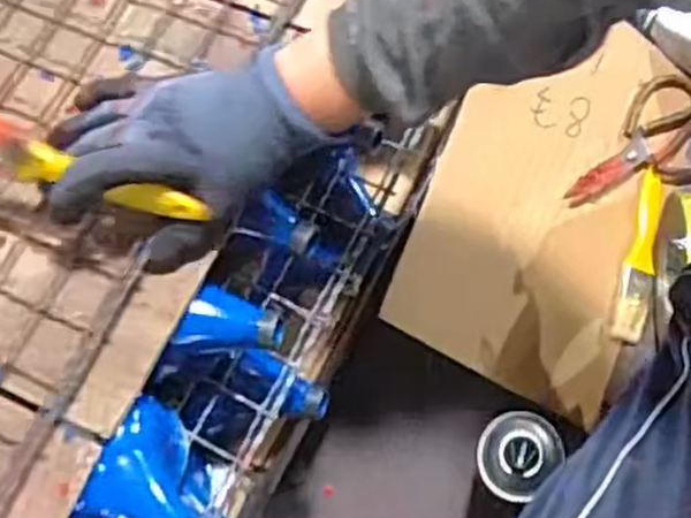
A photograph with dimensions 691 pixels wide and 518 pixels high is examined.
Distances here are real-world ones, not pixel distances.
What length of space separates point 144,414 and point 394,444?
30.4cm

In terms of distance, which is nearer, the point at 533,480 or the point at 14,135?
the point at 14,135

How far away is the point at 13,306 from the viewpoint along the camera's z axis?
1.797ft

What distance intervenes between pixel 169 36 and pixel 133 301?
18.1cm

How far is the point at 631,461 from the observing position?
0.396 m

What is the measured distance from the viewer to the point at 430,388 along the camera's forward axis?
2.524 ft

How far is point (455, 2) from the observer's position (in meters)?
0.413

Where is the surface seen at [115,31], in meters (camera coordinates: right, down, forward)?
(-0.155, -0.155, 0.593)

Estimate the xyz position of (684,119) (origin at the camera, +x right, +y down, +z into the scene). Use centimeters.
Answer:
(33.9, -13.9, 81.4)

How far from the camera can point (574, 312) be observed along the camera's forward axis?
79.2 centimetres

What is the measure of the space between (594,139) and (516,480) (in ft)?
1.114

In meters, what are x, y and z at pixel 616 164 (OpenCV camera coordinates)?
(0.258, -0.090, 0.784)

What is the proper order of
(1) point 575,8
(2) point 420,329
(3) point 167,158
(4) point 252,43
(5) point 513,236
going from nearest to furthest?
(1) point 575,8
(3) point 167,158
(4) point 252,43
(5) point 513,236
(2) point 420,329

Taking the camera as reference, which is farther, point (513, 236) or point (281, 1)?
point (513, 236)

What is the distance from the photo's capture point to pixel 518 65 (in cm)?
45.5

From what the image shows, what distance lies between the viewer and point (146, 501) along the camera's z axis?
0.534m

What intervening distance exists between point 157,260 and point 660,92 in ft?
1.748

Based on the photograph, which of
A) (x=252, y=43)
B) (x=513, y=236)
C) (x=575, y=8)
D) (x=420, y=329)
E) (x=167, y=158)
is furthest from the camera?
(x=420, y=329)

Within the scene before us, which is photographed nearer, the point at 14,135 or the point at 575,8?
the point at 575,8

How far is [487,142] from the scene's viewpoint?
0.737 meters

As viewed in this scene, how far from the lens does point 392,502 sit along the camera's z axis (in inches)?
31.25

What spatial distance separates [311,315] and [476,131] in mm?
238

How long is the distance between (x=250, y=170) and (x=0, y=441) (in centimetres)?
20.6
